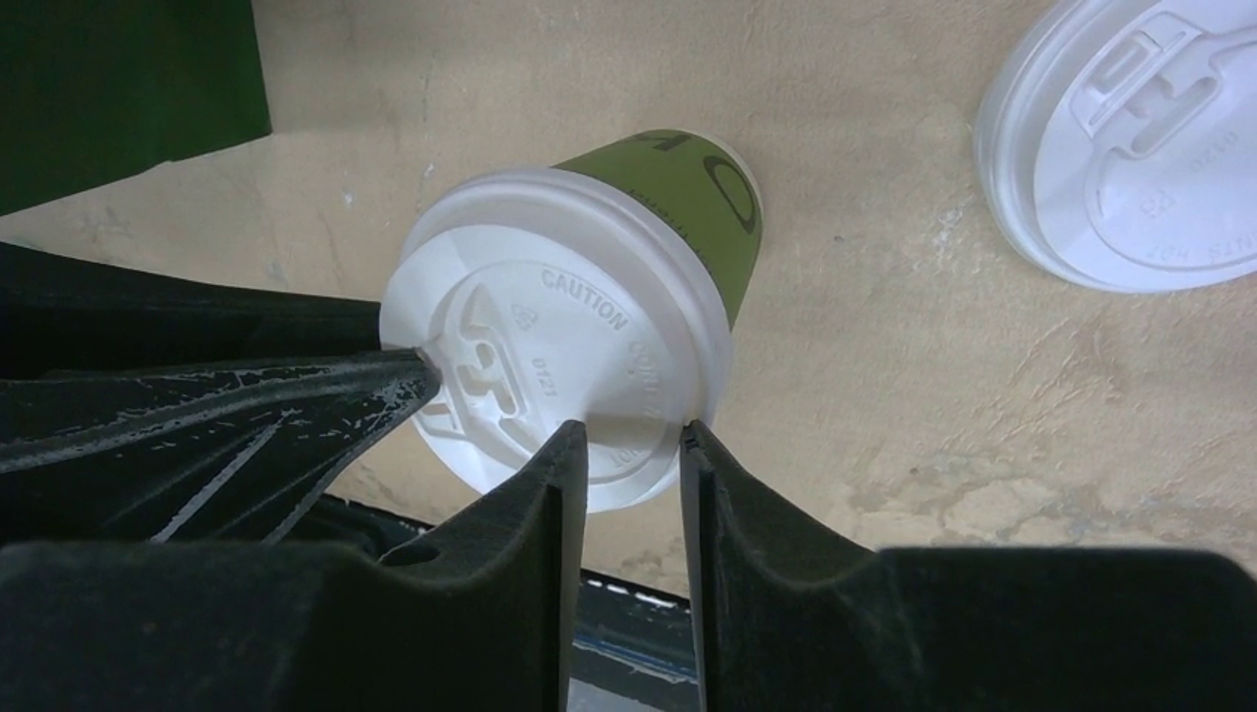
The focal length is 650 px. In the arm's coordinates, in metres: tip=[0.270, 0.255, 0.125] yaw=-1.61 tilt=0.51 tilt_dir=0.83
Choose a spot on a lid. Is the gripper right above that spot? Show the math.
Lid: pixel (552, 295)
Where the gripper would land: (633, 431)
Gap right in the image ≈ -0.018 m
Gap up in the image ≈ 0.031 m
Image right, in the arm's axes = (cos(yaw), sin(yaw)) = (cos(-1.61), sin(-1.61)) = (-0.039, -0.999)
Image up, in the arm's axes = (-sin(yaw), cos(yaw)) = (0.999, -0.039)
Move = gap right · image right + gap up · image up = -0.018 · (-0.039, -0.999) + 0.031 · (0.999, -0.039) = (0.032, 0.017) m
Target = tip + move = (0.270, 0.255) + (0.032, 0.017) = (0.302, 0.272) m
Length of the move = √(0.032² + 0.017²) = 0.036 m
Lined up (within 0.02 m)? 0.036 ≥ 0.02, so no
